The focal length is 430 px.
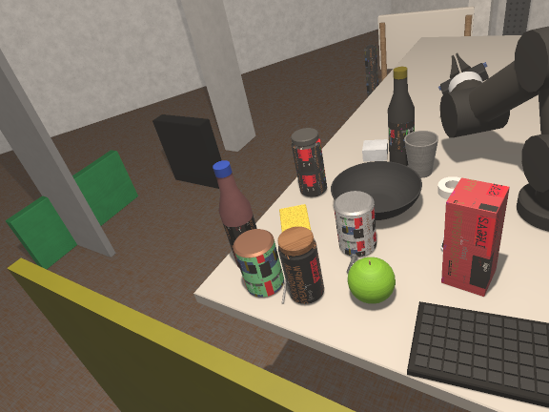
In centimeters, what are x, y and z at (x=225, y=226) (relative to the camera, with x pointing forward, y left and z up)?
(79.7, 9.2, -3.8)

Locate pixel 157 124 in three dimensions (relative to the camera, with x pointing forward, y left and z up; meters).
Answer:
(2.627, 0.717, 0.500)

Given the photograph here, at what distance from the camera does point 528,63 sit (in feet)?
2.37

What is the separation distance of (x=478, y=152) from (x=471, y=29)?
3.890 feet

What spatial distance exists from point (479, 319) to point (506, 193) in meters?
0.20

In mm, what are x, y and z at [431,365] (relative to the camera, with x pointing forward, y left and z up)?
(603, -222, -226)

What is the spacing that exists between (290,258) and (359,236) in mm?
168

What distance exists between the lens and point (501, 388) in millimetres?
561

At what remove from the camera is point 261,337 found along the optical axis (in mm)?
1730

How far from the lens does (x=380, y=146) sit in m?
1.07

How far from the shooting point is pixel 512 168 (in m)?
0.95

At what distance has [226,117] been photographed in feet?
9.50

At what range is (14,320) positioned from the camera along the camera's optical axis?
6.857ft

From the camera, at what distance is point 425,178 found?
98.3 centimetres

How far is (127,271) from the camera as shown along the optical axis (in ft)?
7.30

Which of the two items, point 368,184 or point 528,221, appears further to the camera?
point 368,184

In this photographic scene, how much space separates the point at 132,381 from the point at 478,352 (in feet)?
1.57

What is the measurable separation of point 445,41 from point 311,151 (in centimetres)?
106.9

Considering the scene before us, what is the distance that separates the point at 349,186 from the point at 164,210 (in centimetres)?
185.2
